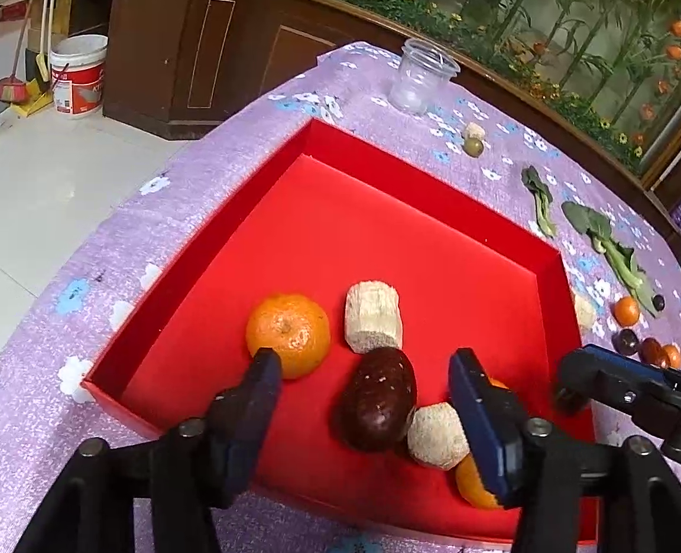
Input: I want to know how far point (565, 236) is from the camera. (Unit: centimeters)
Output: ~37.2cm.
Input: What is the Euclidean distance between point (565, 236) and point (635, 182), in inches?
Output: ~51.0in.
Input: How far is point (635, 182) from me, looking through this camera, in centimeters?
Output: ~113.6cm.
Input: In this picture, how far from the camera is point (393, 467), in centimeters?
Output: ~14.6cm.
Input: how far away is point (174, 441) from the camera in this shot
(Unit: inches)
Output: ~2.8in.
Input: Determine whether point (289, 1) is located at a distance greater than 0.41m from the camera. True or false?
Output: True.
